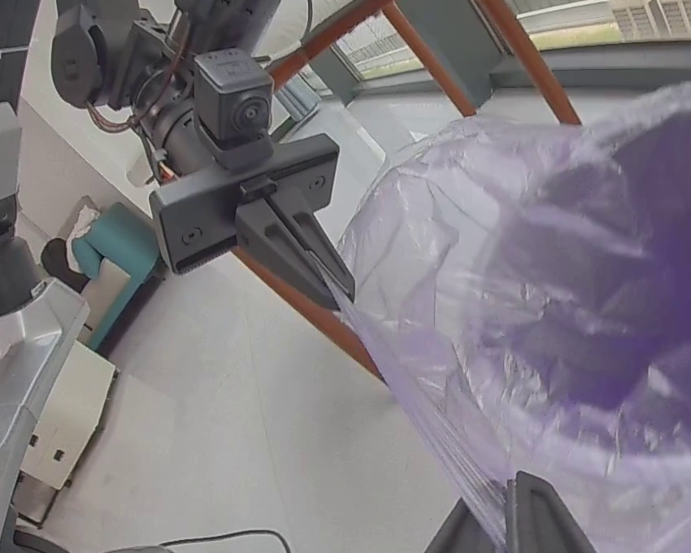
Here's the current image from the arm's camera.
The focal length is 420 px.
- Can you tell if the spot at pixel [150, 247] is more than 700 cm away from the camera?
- no
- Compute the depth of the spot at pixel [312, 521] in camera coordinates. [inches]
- 22.5 in
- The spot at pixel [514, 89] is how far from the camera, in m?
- 0.953 m
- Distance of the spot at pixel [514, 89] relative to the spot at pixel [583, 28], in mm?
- 255 mm
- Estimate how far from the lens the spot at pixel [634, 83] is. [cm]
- 58.6 cm
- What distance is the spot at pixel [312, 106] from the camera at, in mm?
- 2980 mm
